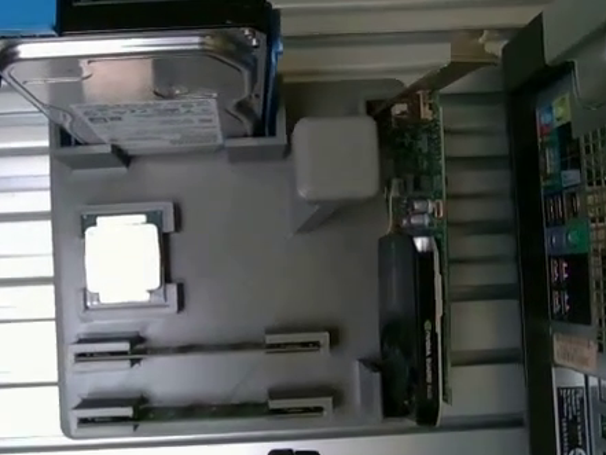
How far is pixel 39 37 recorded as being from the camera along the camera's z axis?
0.172m

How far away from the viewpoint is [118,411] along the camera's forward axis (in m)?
0.283

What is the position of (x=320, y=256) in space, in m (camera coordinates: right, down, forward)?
(0.010, 0.017, 0.324)

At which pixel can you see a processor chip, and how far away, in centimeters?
[122, 260], 29.9 centimeters

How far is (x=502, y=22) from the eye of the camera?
360 millimetres

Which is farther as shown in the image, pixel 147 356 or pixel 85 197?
pixel 85 197

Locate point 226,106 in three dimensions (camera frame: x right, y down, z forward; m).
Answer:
(-0.035, -0.054, 0.242)

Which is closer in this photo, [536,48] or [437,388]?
[437,388]

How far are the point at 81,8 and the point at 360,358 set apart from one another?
9.18 inches

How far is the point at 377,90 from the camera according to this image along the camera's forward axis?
34.4 centimetres

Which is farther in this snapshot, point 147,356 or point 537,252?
point 537,252

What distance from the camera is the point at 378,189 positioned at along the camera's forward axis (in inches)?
7.50

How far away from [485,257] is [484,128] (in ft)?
0.265

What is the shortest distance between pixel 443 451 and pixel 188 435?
0.155 m

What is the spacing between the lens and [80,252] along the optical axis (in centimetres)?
30.8

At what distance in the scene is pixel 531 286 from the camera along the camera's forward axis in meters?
0.327

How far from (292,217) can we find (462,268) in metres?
0.112

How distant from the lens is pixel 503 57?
0.343 metres

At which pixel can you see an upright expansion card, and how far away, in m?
(414,283), 0.254 m

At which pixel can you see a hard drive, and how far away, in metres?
(136, 77), 0.200 metres
